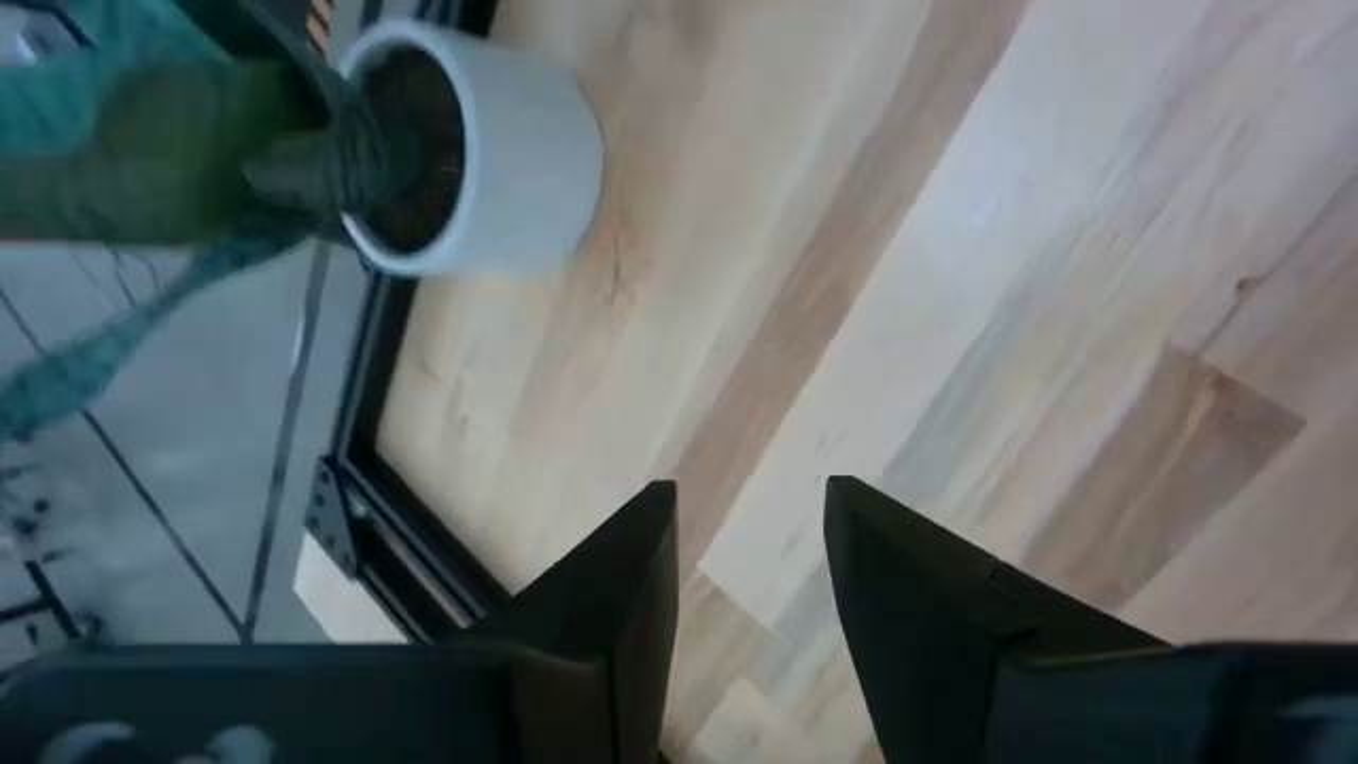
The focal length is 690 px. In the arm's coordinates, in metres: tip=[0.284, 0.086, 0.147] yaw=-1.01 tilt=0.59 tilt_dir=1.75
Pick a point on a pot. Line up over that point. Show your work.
Pot: at (457, 147)
Going straight down, the gripper lands at: (954, 387)
Error right in the image ≈ -0.176 m
Error up in the image ≈ 0.092 m
Image right, in the arm's axes = (cos(yaw), sin(yaw)) = (cos(-1.01), sin(-1.01)) = (0.532, -0.847)
Image up, in the arm's axes = (-sin(yaw), cos(yaw)) = (0.847, 0.532)
Move = error right * image right + error up * image up = -0.176 * (0.532, -0.847) + 0.092 * (0.847, 0.532) = (-0.016, 0.198) m
Goal = tip + move = (0.284, 0.086) + (-0.016, 0.198) = (0.268, 0.284) m
Distance to move = sqrt((-0.016)^2 + 0.198^2) = 0.199 m
Already lined up (within 0.02 m)? 0.199 >= 0.02, so no
